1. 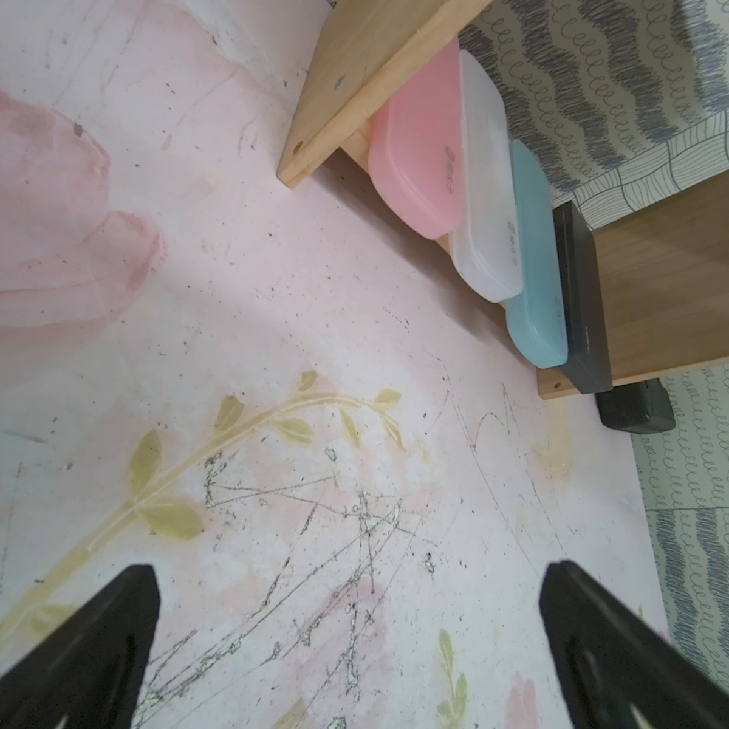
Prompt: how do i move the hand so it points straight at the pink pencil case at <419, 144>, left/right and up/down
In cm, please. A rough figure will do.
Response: Go 4 cm to the right and 8 cm up.

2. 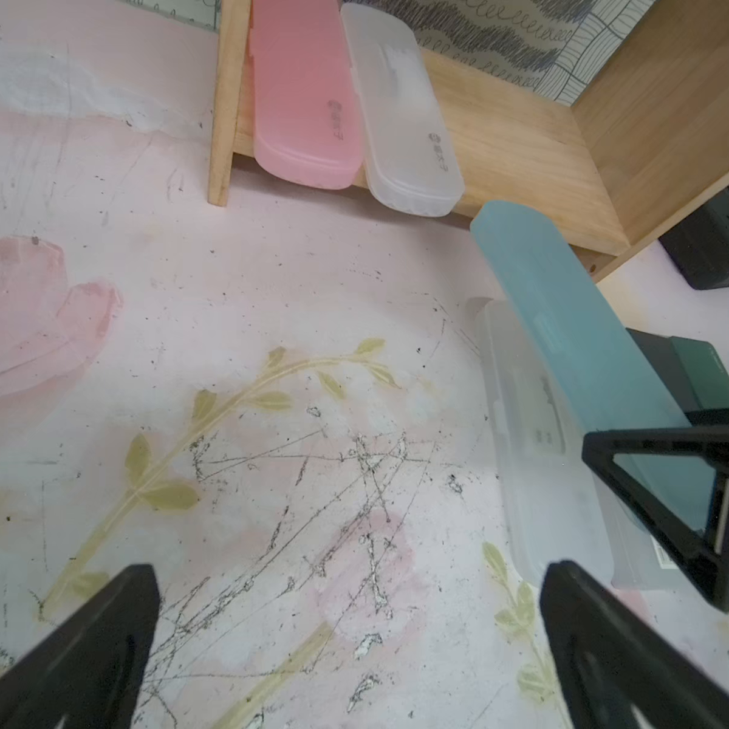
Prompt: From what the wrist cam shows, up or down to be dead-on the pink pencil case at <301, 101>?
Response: Up, in the camera frame.

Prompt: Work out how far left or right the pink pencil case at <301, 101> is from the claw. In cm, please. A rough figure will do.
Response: 3 cm to the left to line up with the pink pencil case at <301, 101>.

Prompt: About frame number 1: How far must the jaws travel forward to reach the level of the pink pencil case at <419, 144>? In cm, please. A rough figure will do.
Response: About 22 cm, forward only.

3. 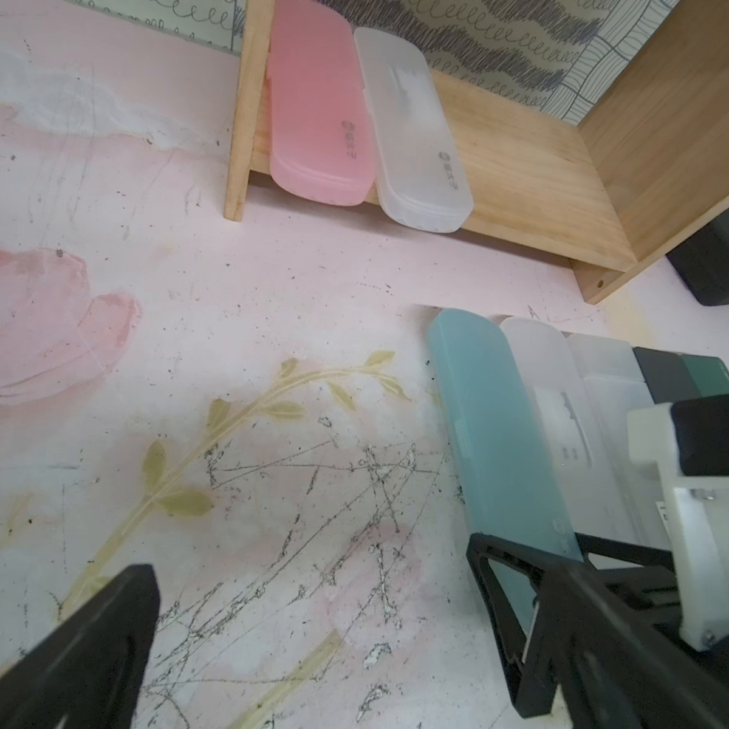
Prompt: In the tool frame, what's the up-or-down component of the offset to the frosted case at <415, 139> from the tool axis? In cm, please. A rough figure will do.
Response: 8 cm up relative to the gripper axis.

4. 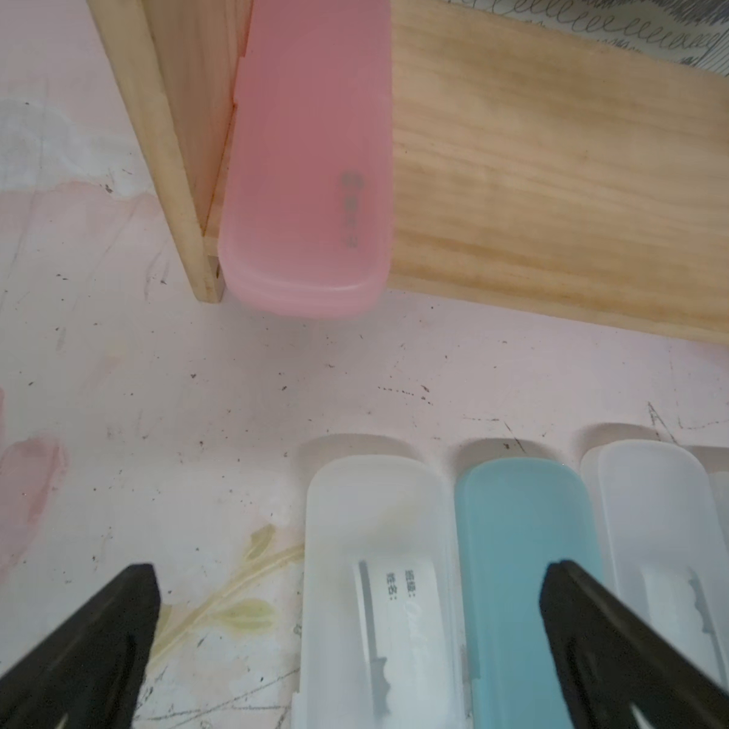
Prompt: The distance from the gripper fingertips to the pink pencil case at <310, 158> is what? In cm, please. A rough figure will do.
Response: It measures 16 cm.

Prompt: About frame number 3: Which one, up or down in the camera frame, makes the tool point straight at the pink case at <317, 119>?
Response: Should be up.

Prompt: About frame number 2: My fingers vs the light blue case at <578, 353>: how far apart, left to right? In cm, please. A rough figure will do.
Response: Best guess: 13 cm to the right.

